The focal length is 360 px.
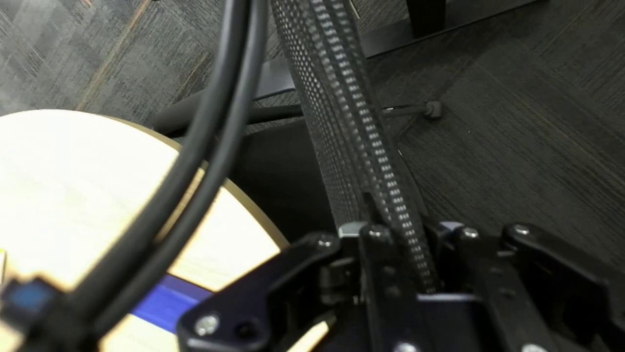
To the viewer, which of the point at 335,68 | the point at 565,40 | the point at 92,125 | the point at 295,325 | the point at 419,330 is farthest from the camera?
the point at 565,40

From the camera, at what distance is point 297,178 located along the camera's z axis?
0.649 m

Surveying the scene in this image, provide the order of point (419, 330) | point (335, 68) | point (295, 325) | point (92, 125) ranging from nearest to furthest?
point (419, 330) → point (295, 325) → point (335, 68) → point (92, 125)

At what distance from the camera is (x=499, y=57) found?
0.988 metres

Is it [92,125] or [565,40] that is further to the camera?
[565,40]

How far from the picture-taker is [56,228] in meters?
0.472

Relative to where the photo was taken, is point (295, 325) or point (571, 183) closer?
point (295, 325)

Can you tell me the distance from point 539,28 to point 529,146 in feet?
1.029

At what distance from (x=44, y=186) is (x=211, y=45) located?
36.26 inches

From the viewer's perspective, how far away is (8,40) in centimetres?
154.7

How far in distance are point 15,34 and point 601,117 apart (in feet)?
7.064

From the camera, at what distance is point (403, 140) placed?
3.583 feet

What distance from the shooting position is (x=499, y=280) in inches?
3.70

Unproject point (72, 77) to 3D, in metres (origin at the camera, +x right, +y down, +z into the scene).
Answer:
(-0.988, -0.402, 1.459)

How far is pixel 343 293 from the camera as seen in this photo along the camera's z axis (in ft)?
0.410

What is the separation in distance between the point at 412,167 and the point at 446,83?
0.862ft

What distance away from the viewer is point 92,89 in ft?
4.708

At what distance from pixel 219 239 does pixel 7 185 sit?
0.327 m

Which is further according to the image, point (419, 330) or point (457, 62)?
point (457, 62)

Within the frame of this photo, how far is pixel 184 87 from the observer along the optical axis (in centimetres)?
130.9

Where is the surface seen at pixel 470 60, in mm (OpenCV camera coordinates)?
(439, -328, 1011)

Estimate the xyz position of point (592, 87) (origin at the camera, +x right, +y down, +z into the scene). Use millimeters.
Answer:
(716, -231, 929)

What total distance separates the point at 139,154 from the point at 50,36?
1480 millimetres
